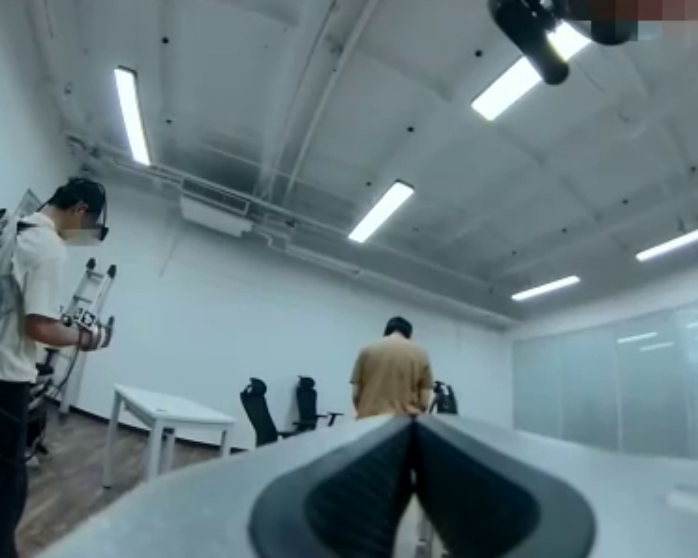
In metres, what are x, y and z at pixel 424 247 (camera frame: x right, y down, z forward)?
(1.188, -0.508, 4.313)

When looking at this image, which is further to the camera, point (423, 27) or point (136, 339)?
point (136, 339)

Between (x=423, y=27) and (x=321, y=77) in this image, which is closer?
(x=423, y=27)

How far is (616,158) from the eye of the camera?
2.044 meters

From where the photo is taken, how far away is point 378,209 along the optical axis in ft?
8.348

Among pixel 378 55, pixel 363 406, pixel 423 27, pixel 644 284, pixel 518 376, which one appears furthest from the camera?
pixel 518 376

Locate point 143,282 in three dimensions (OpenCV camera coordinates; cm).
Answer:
(-242.5, 4.6, 304.8)

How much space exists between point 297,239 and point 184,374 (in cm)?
207.3

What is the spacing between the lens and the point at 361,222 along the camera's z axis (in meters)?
2.788

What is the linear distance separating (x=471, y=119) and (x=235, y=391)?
378.7cm

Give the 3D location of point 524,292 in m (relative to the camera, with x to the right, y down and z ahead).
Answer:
(2.658, 0.207, 3.793)

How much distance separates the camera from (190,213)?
3.186 metres

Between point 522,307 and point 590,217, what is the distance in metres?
2.356

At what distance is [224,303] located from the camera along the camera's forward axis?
11.007ft

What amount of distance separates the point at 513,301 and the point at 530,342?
0.869m

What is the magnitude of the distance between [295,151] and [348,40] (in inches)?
54.22

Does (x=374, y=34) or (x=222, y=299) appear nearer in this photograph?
(x=374, y=34)

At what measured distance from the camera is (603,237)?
307.7 centimetres

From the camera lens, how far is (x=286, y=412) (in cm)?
323.8

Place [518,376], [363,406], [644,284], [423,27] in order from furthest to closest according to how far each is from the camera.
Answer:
[518,376], [644,284], [423,27], [363,406]

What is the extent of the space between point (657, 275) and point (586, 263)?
1203 mm

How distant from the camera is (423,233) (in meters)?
4.088

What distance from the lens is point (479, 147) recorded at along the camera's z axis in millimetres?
2500
